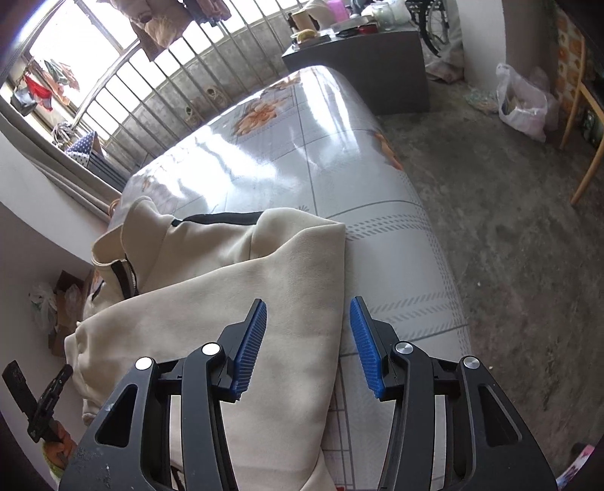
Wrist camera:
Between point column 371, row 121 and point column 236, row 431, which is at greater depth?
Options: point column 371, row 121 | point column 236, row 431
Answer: point column 371, row 121
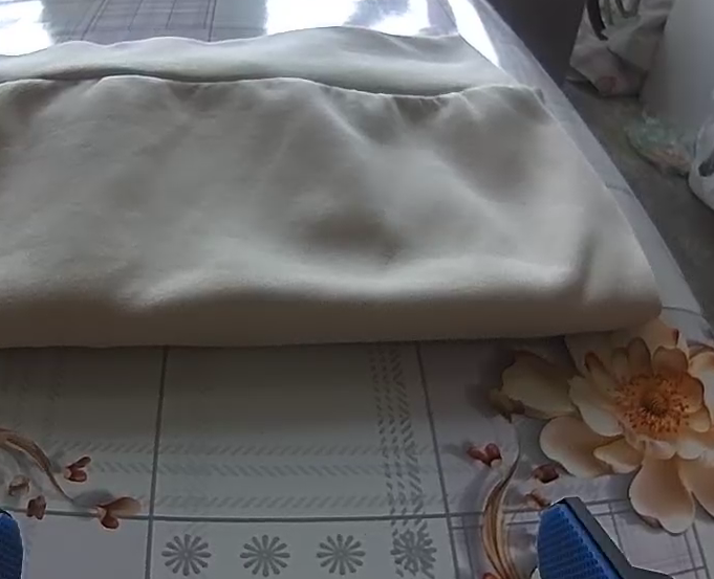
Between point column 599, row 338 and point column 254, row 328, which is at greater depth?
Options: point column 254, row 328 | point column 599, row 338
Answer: point column 599, row 338
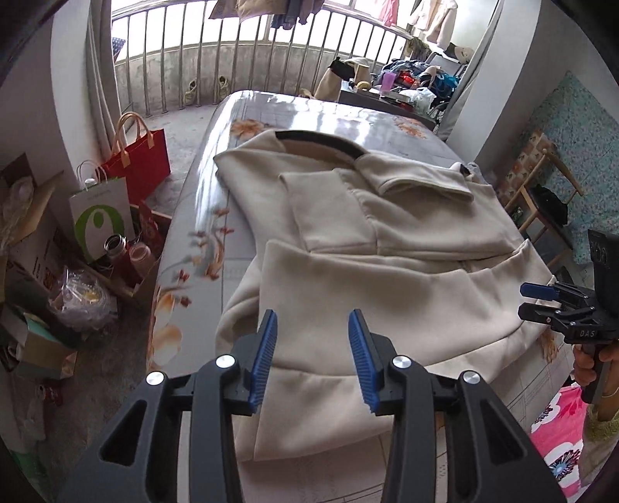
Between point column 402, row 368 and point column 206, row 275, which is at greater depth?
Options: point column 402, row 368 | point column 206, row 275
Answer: point column 206, row 275
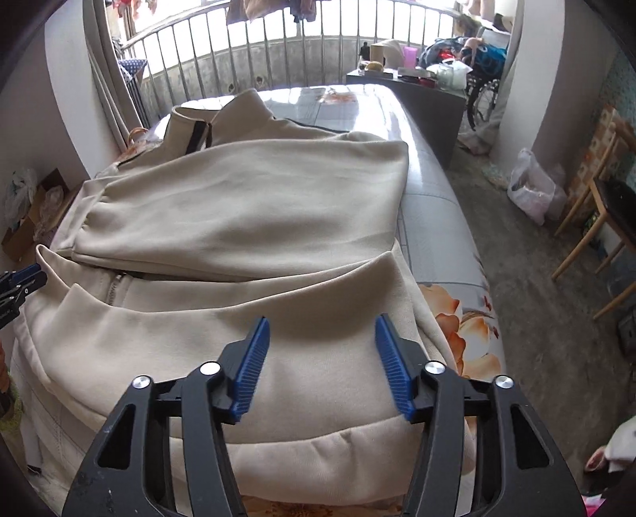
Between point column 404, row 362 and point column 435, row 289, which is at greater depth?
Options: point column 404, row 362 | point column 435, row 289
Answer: point column 435, row 289
